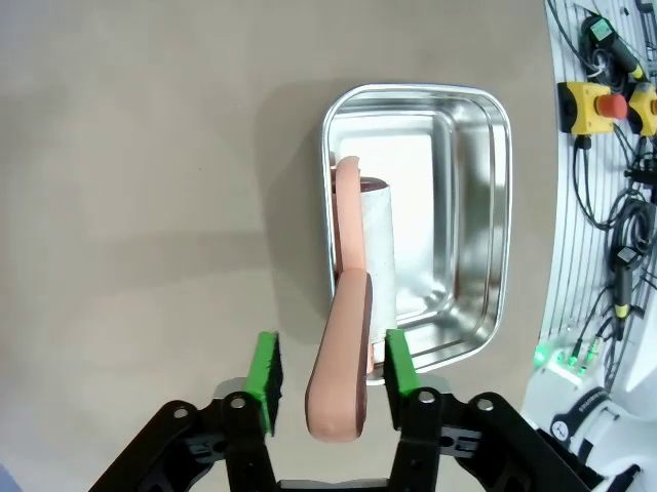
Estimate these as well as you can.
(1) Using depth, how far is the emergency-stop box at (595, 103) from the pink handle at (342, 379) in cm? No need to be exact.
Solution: Straight line: 55 centimeters.
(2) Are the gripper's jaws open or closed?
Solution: The gripper's jaws are open.
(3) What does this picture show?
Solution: A black gripper with green pads reaches toward a pink-handled roller resting in a shiny metal tray on a beige surface, with yellow boxes with red buttons and cables off to the right.
